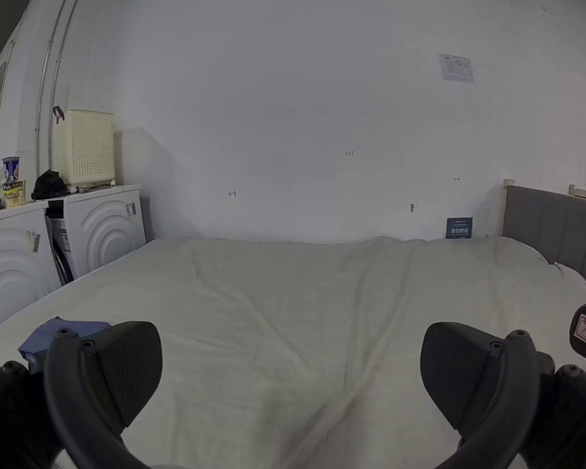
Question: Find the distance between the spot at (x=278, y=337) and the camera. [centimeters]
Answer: 52.4 cm

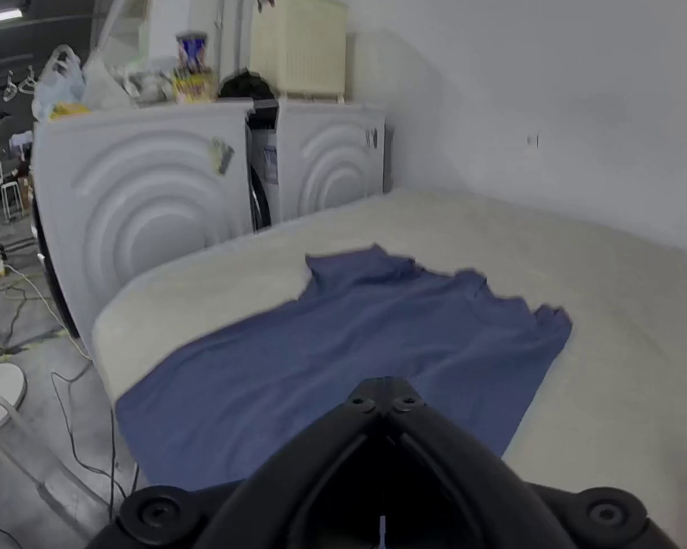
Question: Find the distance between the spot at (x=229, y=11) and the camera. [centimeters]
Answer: 130.8 cm

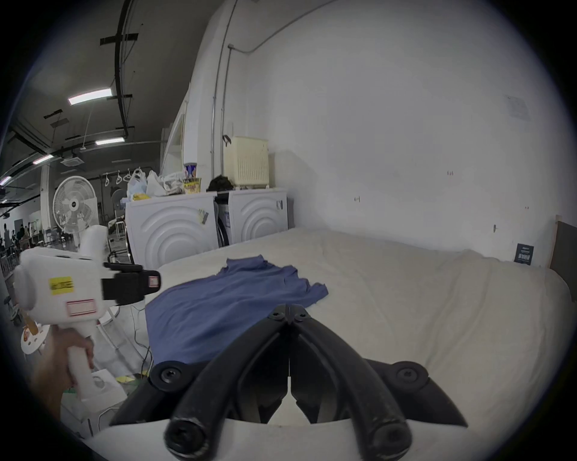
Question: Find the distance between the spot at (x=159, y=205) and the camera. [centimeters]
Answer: 76.5 cm

